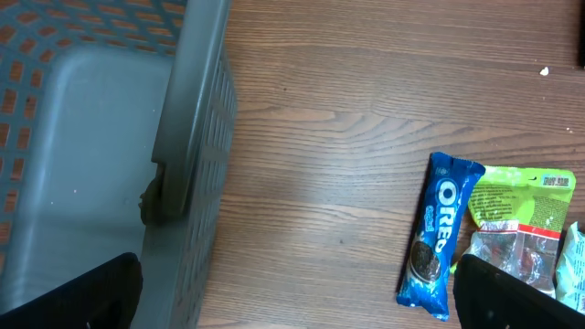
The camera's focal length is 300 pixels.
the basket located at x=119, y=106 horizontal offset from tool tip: Left by 21.7 cm.
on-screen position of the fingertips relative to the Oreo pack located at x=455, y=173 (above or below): Below.
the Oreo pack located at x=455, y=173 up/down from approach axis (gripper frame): Down by 9.5 cm.
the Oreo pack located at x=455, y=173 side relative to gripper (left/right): Right.
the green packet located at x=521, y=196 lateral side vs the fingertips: Right.
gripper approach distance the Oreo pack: 24.9 cm.
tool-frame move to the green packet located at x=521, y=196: Right by 27.9 cm; down by 12.1 cm; forward by 23.6 cm.
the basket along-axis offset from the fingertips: 29.1 cm.
